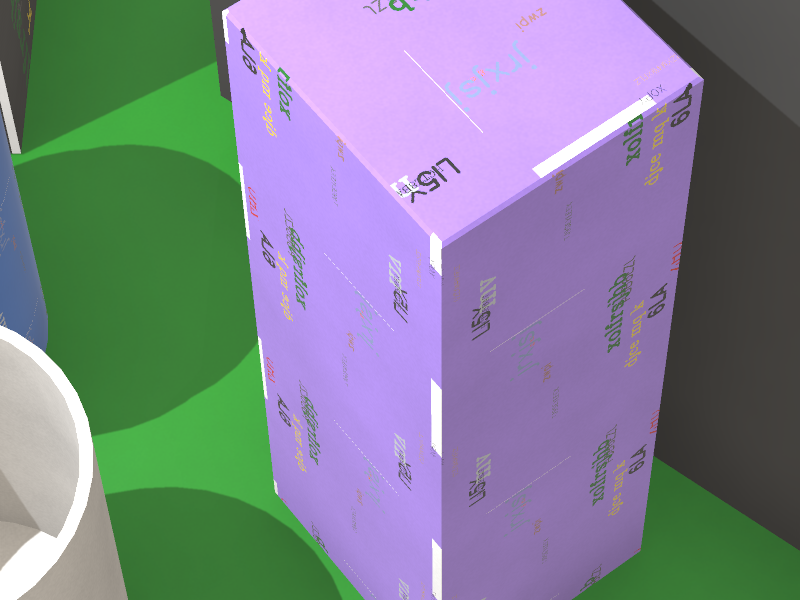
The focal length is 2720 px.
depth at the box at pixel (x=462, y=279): 0.527 m
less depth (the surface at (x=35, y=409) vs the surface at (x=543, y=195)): The surface at (x=543, y=195)
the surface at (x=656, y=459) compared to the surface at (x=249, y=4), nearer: The surface at (x=249, y=4)
